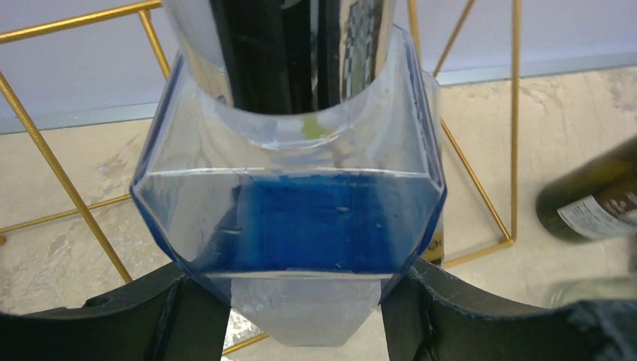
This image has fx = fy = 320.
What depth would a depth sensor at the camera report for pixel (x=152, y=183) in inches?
2.4 inches.
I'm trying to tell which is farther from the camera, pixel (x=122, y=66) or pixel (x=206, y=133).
Pixel (x=122, y=66).
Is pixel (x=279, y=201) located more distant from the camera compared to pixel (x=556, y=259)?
No.
